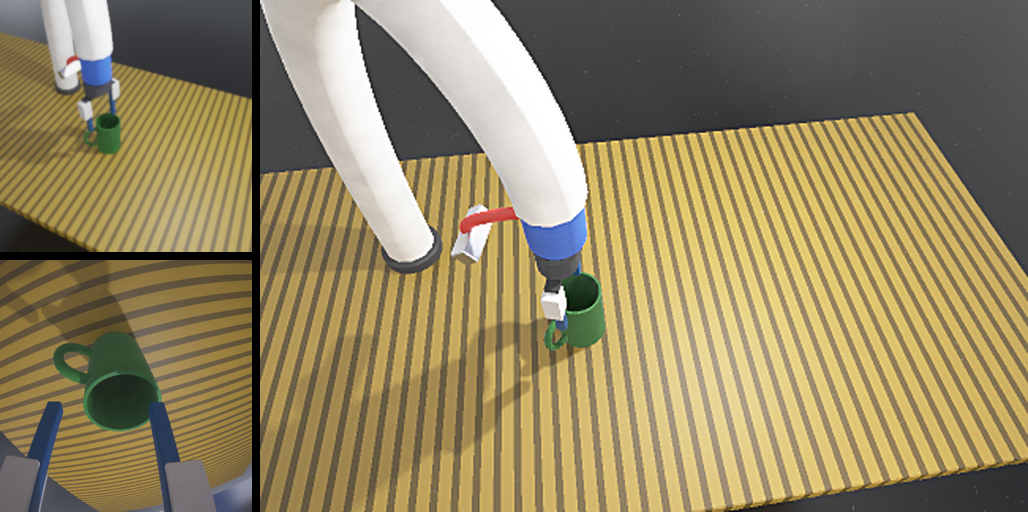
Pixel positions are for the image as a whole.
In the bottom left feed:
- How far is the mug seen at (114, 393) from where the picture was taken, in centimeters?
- Approx. 20.7 cm.
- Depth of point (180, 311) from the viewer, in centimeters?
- Approx. 19.8 cm.
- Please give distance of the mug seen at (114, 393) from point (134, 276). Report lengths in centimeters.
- Approx. 13.8 cm.
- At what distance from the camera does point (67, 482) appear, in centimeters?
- Approx. 42.0 cm.
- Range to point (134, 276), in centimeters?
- Approx. 17.0 cm.
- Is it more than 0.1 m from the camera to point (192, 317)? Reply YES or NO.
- YES.
